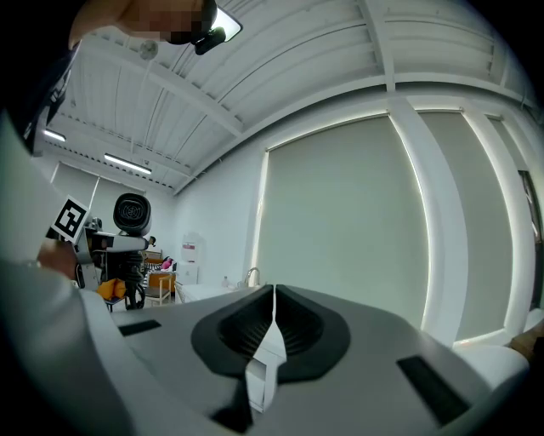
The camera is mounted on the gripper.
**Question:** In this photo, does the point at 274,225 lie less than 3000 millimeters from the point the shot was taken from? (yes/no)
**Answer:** yes

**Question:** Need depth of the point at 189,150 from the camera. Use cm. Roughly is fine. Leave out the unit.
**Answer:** 220

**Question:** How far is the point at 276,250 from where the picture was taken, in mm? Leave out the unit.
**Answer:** 1346

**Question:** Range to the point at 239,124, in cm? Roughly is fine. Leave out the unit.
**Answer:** 164

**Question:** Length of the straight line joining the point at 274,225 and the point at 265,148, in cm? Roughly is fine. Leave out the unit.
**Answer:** 117

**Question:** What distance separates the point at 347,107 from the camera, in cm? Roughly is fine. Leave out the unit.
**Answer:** 103

